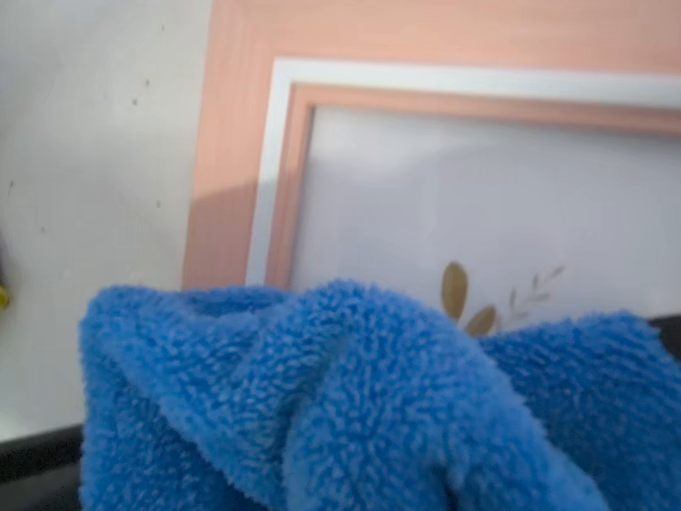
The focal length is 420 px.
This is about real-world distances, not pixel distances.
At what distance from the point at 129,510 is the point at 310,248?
0.069 meters

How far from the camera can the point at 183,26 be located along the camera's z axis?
0.139 m

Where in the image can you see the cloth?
[360,447]

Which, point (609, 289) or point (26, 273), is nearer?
point (609, 289)

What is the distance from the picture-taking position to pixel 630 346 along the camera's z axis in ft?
0.245

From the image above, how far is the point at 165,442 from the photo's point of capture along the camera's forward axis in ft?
0.258

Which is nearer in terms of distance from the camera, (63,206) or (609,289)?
(609,289)

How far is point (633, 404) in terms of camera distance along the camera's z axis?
7.3cm

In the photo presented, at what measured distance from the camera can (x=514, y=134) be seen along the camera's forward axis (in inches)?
3.81

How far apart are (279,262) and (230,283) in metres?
0.018

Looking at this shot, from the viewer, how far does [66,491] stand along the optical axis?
3.33 inches

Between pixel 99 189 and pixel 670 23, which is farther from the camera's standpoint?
pixel 99 189

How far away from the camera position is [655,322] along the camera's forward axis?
0.082 metres

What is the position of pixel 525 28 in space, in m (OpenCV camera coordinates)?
(0.042, -0.047, 0.096)

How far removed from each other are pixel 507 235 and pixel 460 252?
11 millimetres

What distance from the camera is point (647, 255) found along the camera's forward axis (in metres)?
0.085

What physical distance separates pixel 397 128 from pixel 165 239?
83mm

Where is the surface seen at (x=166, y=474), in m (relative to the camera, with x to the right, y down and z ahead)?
(-0.032, 0.038, 0.077)
